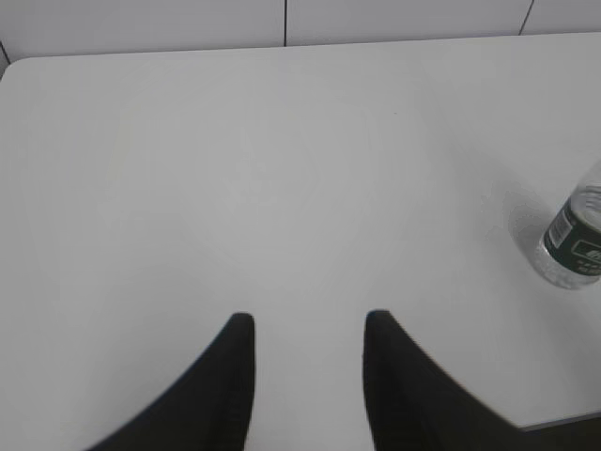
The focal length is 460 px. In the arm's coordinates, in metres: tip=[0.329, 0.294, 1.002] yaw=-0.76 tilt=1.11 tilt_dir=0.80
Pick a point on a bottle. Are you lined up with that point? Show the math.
Bottle: pixel (568, 251)
Where the gripper would land if it went straight down: below the picture
Gap right in the picture: about 0.237 m
Gap up in the picture: about 0.199 m
Picture right, in the arm's axes = (cos(yaw), sin(yaw)) = (cos(-0.76), sin(-0.76)) = (0.725, -0.689)
Picture up, in the arm's axes = (-sin(yaw), cos(yaw)) = (0.689, 0.725)
Move = gap right * picture right + gap up * picture up = 0.237 * (0.725, -0.689) + 0.199 * (0.689, 0.725) = (0.309, -0.019) m
Goal = tip + move = (0.329, 0.294) + (0.309, -0.019) = (0.638, 0.275) m
Length of the move = sqrt(0.309^2 + (-0.019)^2) = 0.310 m
Lined up (within 0.02 m)? 0.310 >= 0.02, so no
